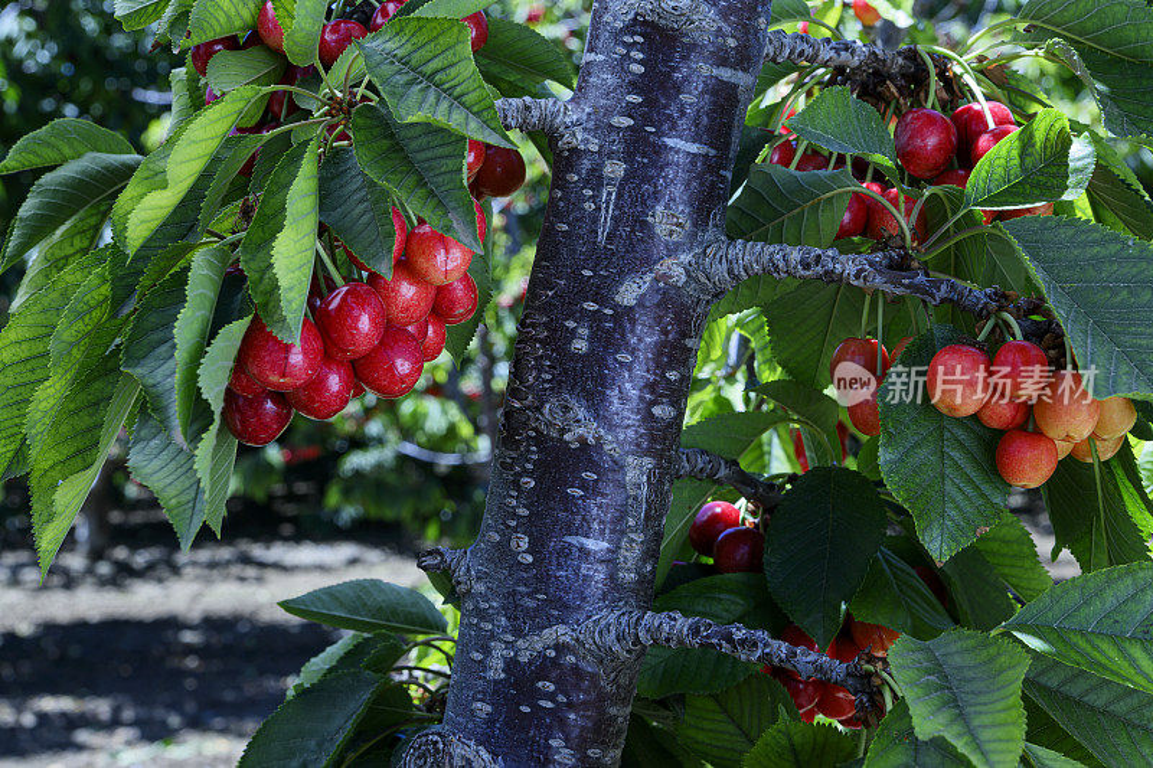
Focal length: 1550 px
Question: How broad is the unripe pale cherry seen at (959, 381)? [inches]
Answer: Best guess: 0.9 in.

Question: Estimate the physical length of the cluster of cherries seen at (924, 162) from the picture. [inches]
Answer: About 3.6 in, I think.

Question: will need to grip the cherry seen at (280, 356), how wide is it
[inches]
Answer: I'd put it at 1.0 in.

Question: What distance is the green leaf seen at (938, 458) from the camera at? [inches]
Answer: The green leaf seen at (938, 458) sits about 19.9 in away.

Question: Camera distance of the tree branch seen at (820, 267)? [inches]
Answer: Maybe 19.6 in.

